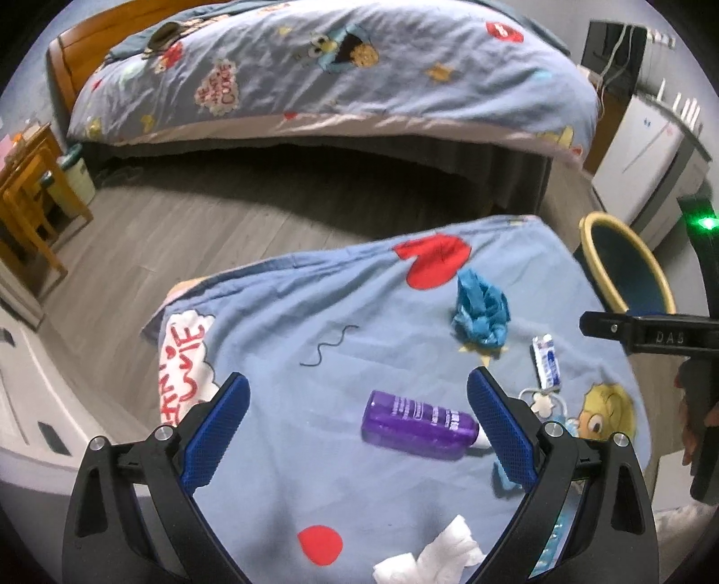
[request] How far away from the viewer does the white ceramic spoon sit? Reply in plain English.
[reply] No white ceramic spoon in view, so I can't say.
[request] Find a small white-and-blue wrapper. Give the pixel, then the depth in centimeters.
[reply] (548, 362), 22.3 centimetres
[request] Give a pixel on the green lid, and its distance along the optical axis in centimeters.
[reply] No green lid in view, so I can't say.
[request] Say how far the point at (567, 329) is from the point at (133, 305). Reply in plain English.
[reply] 82.0 centimetres or so.
[request] At what distance from the camera does the purple bottle appear? Reply in plain English.
[reply] It's about 17.9 centimetres away.
[request] Find any trash bin and give the pixel.
[reply] (589, 238)
